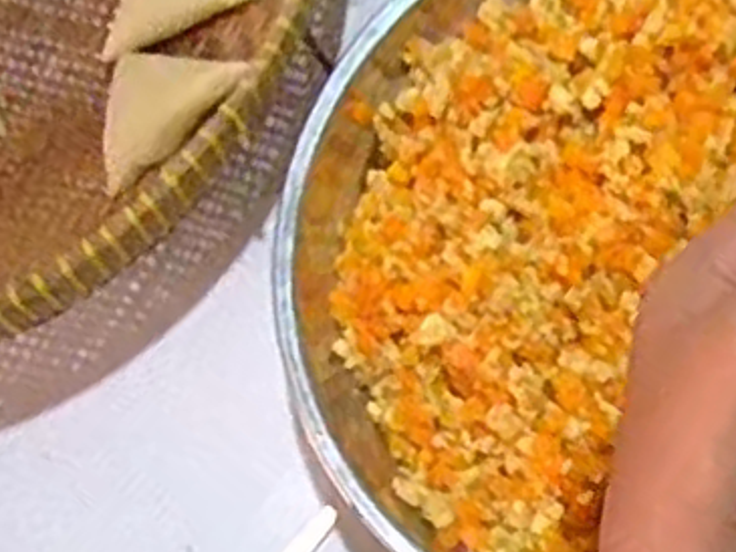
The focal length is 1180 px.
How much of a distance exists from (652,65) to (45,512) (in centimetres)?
31.4

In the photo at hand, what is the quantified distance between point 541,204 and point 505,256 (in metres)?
0.028

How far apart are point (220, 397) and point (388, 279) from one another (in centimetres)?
11.4

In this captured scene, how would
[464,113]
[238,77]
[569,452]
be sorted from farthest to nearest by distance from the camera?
[238,77]
[464,113]
[569,452]

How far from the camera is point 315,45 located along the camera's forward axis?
1.807ft

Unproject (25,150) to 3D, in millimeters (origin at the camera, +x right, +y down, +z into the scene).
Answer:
(-155, -56, 553)

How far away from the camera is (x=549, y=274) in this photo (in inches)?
17.06

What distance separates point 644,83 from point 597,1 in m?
0.039

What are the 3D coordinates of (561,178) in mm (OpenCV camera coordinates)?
(73, -37, 449)

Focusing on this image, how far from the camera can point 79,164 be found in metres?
0.543

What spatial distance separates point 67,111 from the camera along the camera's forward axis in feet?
1.841

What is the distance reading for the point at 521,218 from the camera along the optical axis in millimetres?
444

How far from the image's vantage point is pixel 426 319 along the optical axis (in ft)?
1.400

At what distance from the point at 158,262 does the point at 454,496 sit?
7.22 inches

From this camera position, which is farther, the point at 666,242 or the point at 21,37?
the point at 21,37

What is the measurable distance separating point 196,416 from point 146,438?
0.025 m

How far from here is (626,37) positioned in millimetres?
461

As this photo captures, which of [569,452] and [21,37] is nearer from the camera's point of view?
[569,452]

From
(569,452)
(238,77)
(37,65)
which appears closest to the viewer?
(569,452)

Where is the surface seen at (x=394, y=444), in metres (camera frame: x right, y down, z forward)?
(0.010, 0.062, 0.434)

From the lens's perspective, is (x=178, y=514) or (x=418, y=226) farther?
(x=178, y=514)

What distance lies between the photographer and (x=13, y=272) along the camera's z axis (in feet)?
1.680

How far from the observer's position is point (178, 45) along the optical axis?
21.61 inches
